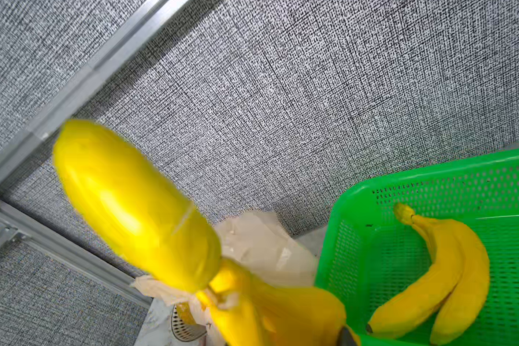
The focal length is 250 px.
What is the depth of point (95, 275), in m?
0.722
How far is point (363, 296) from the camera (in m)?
0.417
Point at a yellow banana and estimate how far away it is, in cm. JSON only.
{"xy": [462, 307], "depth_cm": 29.4}
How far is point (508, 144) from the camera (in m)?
0.480
